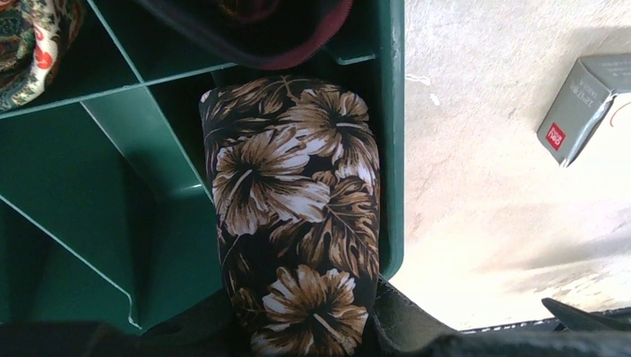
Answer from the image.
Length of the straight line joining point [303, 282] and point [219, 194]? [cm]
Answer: 2.8
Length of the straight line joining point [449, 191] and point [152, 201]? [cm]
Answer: 19.3
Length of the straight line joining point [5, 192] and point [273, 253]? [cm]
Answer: 9.7
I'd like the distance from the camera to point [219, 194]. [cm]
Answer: 8.9
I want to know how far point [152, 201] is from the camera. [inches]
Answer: 8.5
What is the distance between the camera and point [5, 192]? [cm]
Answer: 12.3
